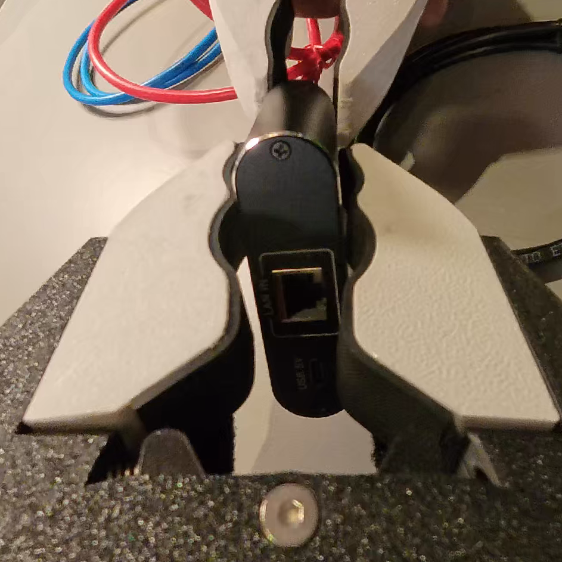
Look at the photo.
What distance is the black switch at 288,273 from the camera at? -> Its depth is about 10.5 cm.
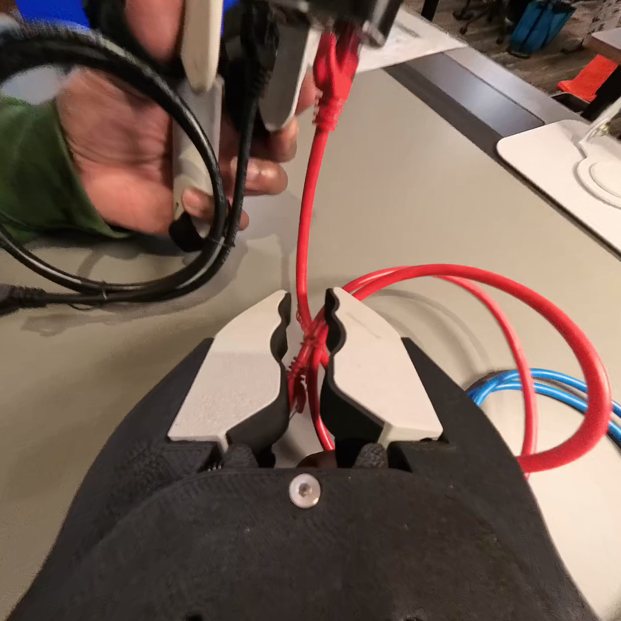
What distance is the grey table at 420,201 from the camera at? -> Its depth is about 26.3 cm.
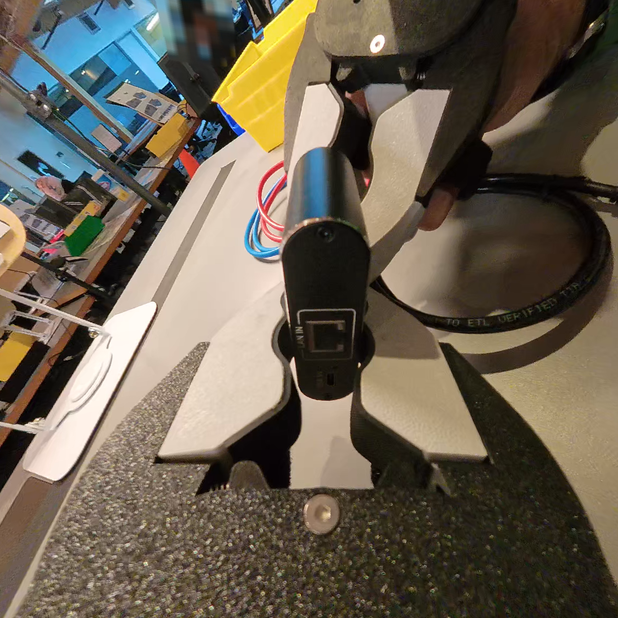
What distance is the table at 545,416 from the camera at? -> Its depth is about 11.6 cm.
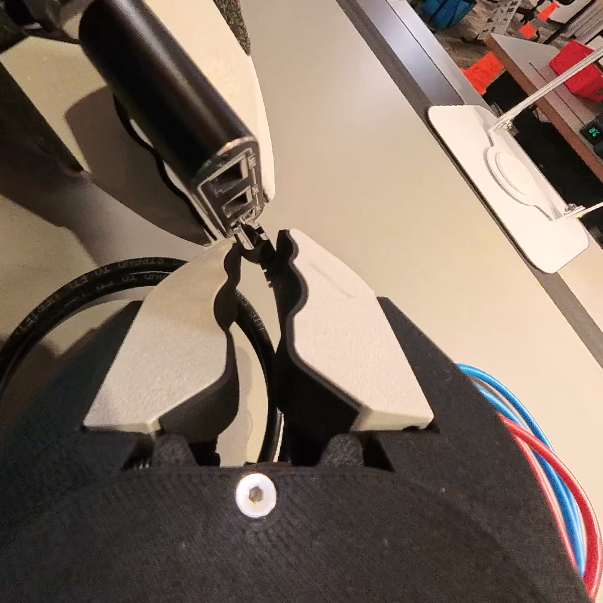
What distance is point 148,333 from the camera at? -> Its depth is about 8.1 cm.
